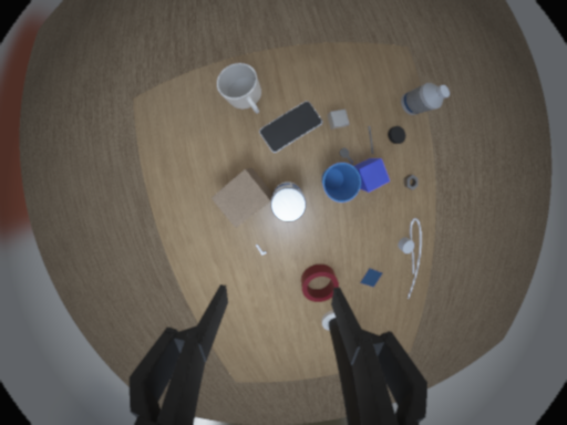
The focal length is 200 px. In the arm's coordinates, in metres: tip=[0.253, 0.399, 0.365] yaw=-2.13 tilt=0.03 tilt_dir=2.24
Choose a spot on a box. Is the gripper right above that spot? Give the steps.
Box: at (243, 197)
Spot straight below the gripper: (283, 211)
Gap right in the image ≈ -0.085 m
Gap up in the image ≈ 0.025 m
Image right, in the arm's axes = (cos(yaw), sin(yaw)) = (cos(-2.13), sin(-2.13)) = (-0.531, -0.848)
Image up, in the arm's axes = (-sin(yaw), cos(yaw)) = (0.848, -0.531)
Move = gap right × image right + gap up × image up = -0.085 × (-0.531, -0.848) + 0.025 × (0.848, -0.531) = (0.066, 0.059) m
Goal = tip + move = (0.253, 0.399) + (0.066, 0.059) = (0.319, 0.458) m
Length of the move = √(0.066² + 0.059²) = 0.089 m
Lined up (within 0.02 m)? 0.089 ≥ 0.02, so no
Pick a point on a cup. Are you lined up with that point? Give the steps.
Cup: at (341, 182)
Spot straight below the gripper: (283, 211)
Gap right in the image ≈ 0.149 m
Gap up in the image ≈ 0.056 m
Image right, in the arm's axes = (cos(yaw), sin(yaw)) = (cos(-2.13), sin(-2.13)) = (-0.531, -0.848)
Image up, in the arm's axes = (-sin(yaw), cos(yaw)) = (0.848, -0.531)
Move = gap right × image right + gap up × image up = 0.149 × (-0.531, -0.848) + 0.056 × (0.848, -0.531) = (-0.032, -0.156) m
Goal = tip + move = (0.253, 0.399) + (-0.032, -0.156) = (0.221, 0.243) m
Length of the move = √((-0.032)² + (-0.156)²) = 0.159 m
Lined up (within 0.02 m)? 0.159 ≥ 0.02, so no
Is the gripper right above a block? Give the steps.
Block: at (372, 174)
Spot straight below the gripper: (283, 211)
Gap right in the image ≈ 0.204 m
Gap up in the image ≈ 0.085 m
Image right, in the arm's axes = (cos(yaw), sin(yaw)) = (cos(-2.13), sin(-2.13)) = (-0.531, -0.848)
Image up, in the arm's axes = (-sin(yaw), cos(yaw)) = (0.848, -0.531)
Move = gap right × image right + gap up × image up = 0.204 × (-0.531, -0.848) + 0.085 × (0.848, -0.531) = (-0.036, -0.218) m
Goal = tip + move = (0.253, 0.399) + (-0.036, -0.218) = (0.217, 0.181) m
Length of the move = √((-0.036)² + (-0.218)²) = 0.221 m
Lined up (within 0.02 m)? 0.221 ≥ 0.02, so no
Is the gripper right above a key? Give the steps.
Key: at (346, 154)
Spot straight below the gripper: (283, 211)
Gap right in the image ≈ 0.157 m
Gap up in the image ≈ 0.128 m
Image right, in the arm's axes = (cos(yaw), sin(yaw)) = (cos(-2.13), sin(-2.13)) = (-0.531, -0.848)
Image up, in the arm's axes = (-sin(yaw), cos(yaw)) = (0.848, -0.531)
Move = gap right × image right + gap up × image up = 0.157 × (-0.531, -0.848) + 0.128 × (0.848, -0.531) = (0.025, -0.201) m
Goal = tip + move = (0.253, 0.399) + (0.025, -0.201) = (0.278, 0.198) m
Length of the move = √(0.025² + (-0.201)²) = 0.203 m
Lined up (within 0.02 m)? 0.203 ≥ 0.02, so no
